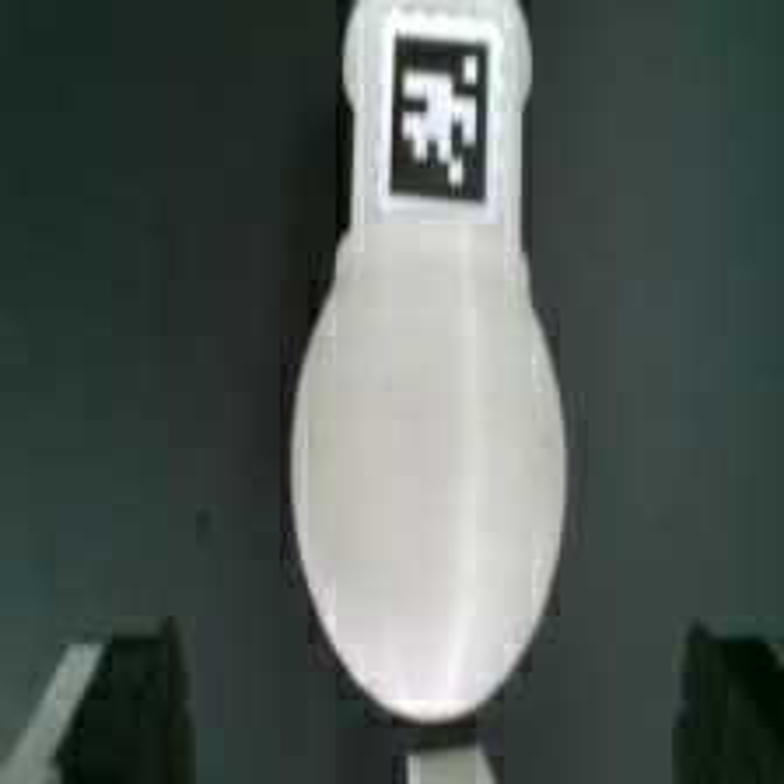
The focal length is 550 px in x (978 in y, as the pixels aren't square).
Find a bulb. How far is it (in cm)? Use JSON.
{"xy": [428, 467], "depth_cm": 10.0}
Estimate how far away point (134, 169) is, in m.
0.153
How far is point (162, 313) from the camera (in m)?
0.152
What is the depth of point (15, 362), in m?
0.150
